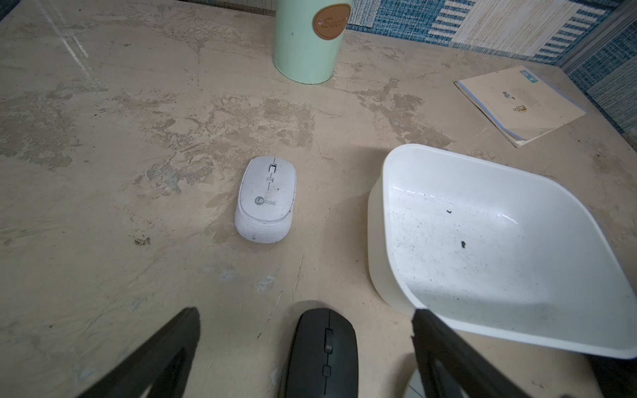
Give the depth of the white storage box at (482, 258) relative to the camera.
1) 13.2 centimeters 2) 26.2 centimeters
2) 26.2 centimeters
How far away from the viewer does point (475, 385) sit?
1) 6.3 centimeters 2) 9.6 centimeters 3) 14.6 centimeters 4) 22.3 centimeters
1) 6.3 centimeters
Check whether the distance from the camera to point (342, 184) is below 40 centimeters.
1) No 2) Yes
2) Yes
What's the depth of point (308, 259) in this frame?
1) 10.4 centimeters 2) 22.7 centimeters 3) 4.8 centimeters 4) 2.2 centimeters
2) 22.7 centimeters
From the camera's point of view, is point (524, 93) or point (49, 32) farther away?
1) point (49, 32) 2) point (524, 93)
2) point (524, 93)
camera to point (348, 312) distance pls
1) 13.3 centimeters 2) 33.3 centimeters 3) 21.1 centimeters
3) 21.1 centimeters
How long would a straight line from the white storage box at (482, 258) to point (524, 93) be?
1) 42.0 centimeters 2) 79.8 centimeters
1) 42.0 centimeters
